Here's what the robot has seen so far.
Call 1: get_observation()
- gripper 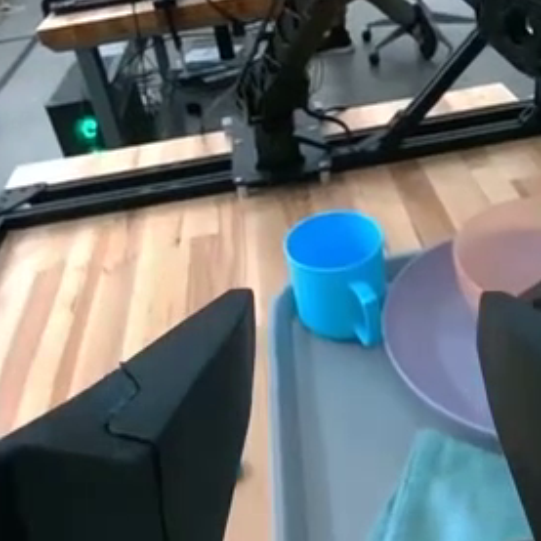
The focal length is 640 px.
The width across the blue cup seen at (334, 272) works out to 0.082 m.
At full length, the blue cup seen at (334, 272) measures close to 0.115 m.
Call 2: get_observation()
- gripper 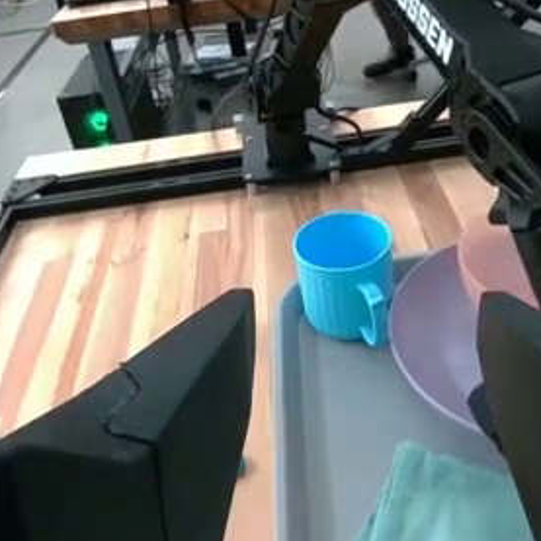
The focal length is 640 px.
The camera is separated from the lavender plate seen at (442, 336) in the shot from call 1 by 0.553 m.
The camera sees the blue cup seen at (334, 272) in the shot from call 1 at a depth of 0.516 m.
